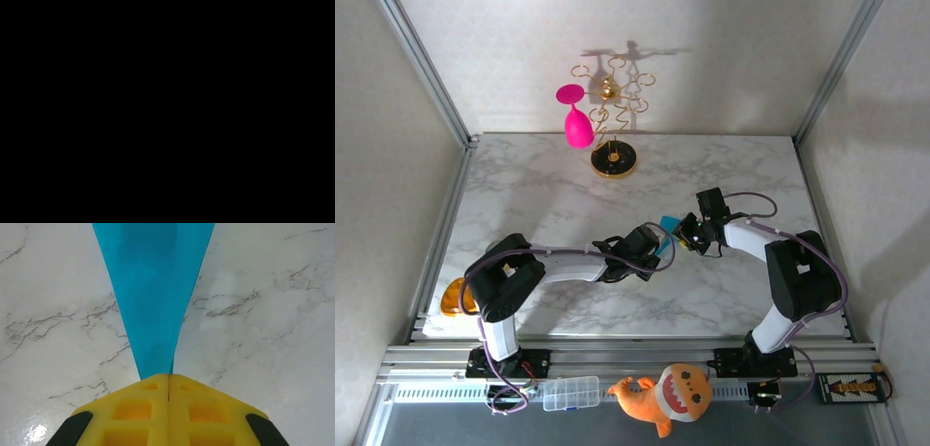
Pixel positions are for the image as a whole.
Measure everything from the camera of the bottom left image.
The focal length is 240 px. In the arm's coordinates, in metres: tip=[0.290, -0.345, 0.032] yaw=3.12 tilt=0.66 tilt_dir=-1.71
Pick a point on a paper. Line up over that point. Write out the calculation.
Paper: at (156, 259)
Going straight down, the gripper lands at: (165, 380)
Offset right in the picture ~ -0.006 m
Offset up in the picture ~ 0.059 m
Picture right, in the arm's axes = (cos(yaw), sin(yaw)) = (cos(3.12), sin(3.12)) = (-1.000, 0.022)
Picture up, in the arm's axes = (-sin(yaw), cos(yaw)) = (-0.022, -1.000)
Move = offset right * picture right + offset up * picture up = -0.006 * (-1.000, 0.022) + 0.059 * (-0.022, -1.000) = (0.005, -0.059) m
New position = tip + move = (0.290, -0.345) + (0.005, -0.059) = (0.295, -0.404) m
Distance to move = sqrt(0.005**2 + (-0.059)**2) = 0.059 m
Already lined up (within 0.02 m)? 0.059 >= 0.02, so no
